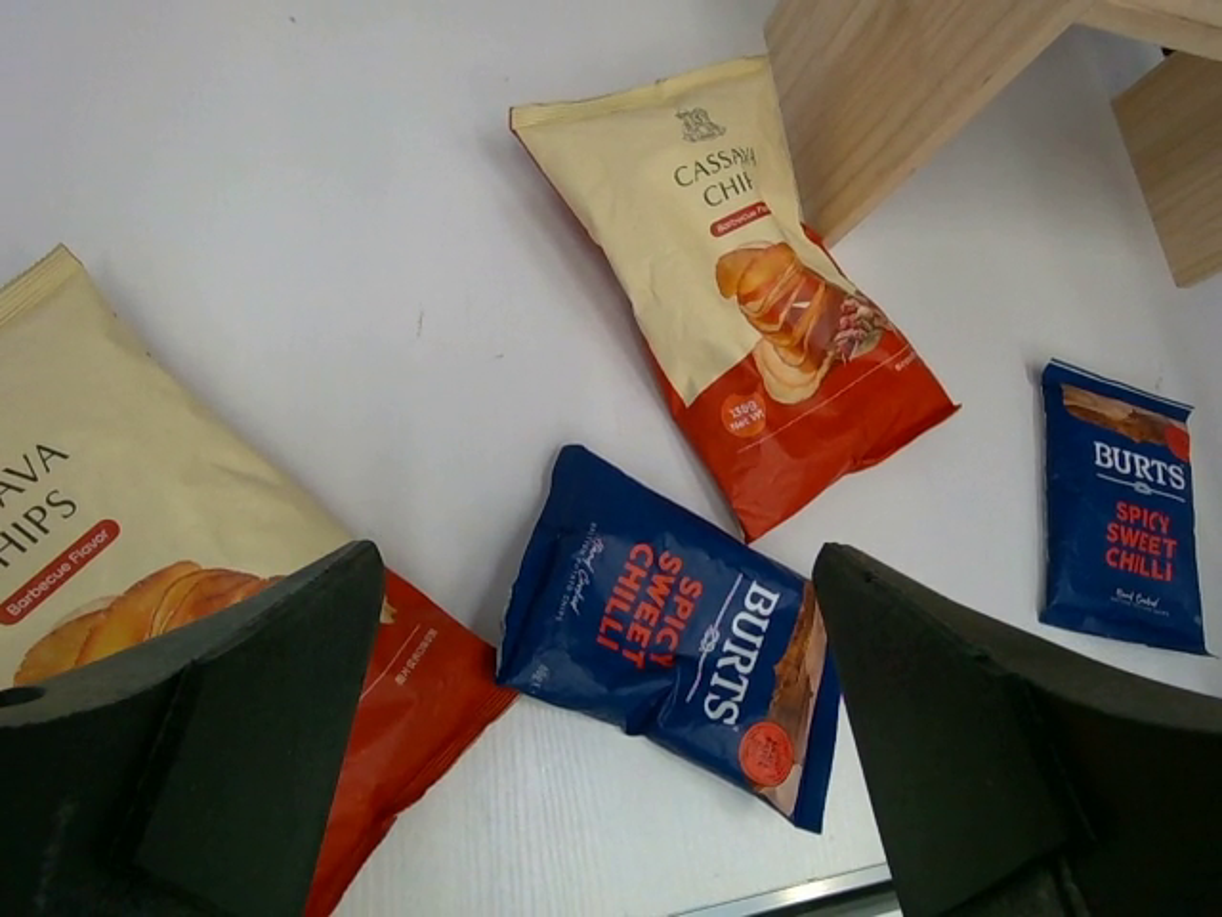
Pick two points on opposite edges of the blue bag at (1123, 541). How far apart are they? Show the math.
Real span: about 18.8 cm
Opposite edges: (1123, 638), (1125, 386)
Apparent span = sqrt((1125 - 1123)^2 + (638 - 386)^2) = 252 px
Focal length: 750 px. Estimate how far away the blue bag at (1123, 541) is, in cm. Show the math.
Distance from the camera = focal length * real span / apparent span = 750 * 18.8 / 252 = 56.0 cm
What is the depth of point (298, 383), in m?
0.381
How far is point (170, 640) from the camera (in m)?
0.093
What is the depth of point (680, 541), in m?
0.392
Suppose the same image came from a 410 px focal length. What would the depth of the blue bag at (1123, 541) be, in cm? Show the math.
Distance from the camera = focal length * real span / apparent span = 410 * 18.8 / 252 = 30.6 cm
